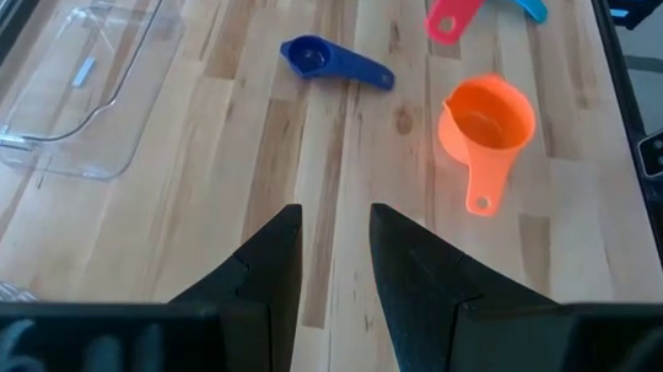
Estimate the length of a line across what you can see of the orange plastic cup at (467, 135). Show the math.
True size ≈ 8.1 cm
Endpoints: (439, 122), (515, 158)
Size in pixels = √((515 − 439)² + (158 − 122)²) = 84 px
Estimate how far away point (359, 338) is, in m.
0.345
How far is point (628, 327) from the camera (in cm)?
3.5
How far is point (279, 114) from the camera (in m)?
0.444
